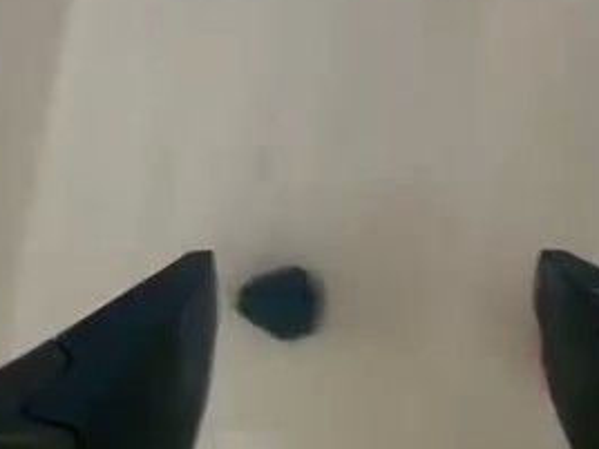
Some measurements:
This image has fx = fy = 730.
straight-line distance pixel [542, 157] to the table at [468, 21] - 5.2 cm.
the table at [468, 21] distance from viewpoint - 23.9 cm.
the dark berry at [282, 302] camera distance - 23.3 cm.
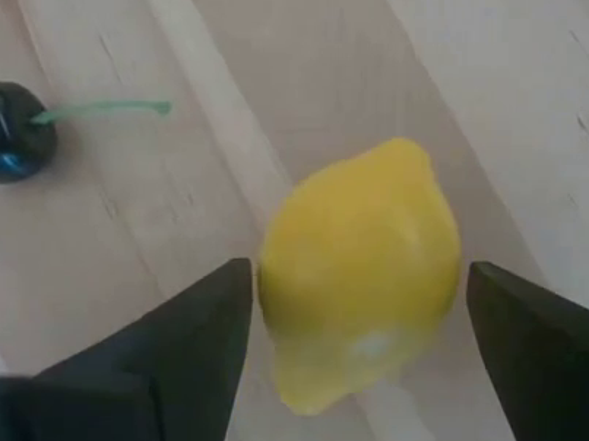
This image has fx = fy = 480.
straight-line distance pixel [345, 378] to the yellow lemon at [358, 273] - 2.5 cm.
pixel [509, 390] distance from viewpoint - 8.8 cm.
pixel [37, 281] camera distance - 13.3 cm.
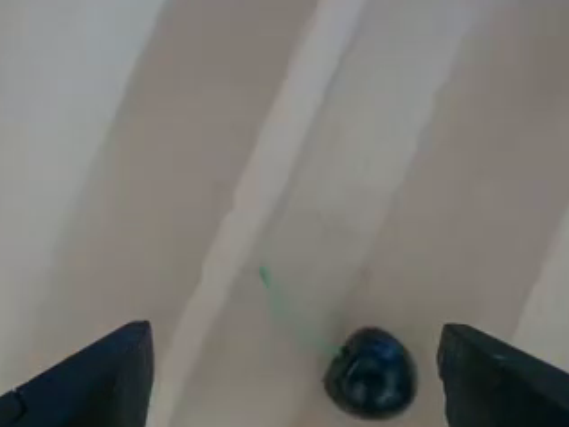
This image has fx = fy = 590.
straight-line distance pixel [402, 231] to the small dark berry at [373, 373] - 4.5 cm.
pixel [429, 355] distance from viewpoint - 17.8 cm.
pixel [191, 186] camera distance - 18.5 cm.
